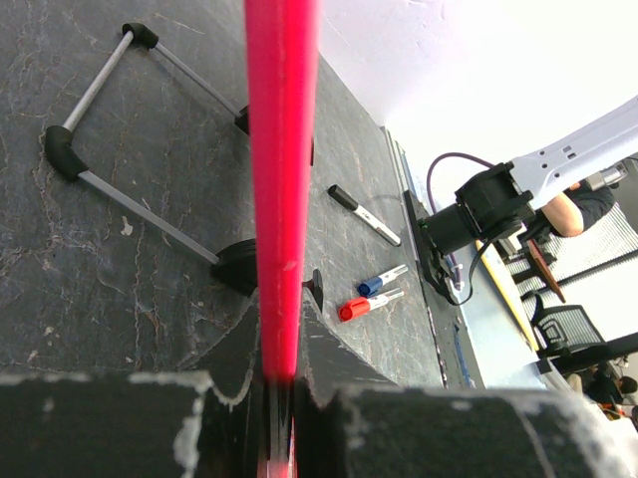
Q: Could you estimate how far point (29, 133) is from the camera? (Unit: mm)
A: 178 millimetres
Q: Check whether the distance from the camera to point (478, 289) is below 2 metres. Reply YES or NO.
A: YES
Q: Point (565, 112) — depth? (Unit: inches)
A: 34.0 inches
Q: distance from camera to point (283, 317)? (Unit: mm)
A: 71 millimetres
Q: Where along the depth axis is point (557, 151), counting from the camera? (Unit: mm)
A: 557 millimetres
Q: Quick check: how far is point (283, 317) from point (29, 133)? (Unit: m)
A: 0.171 metres
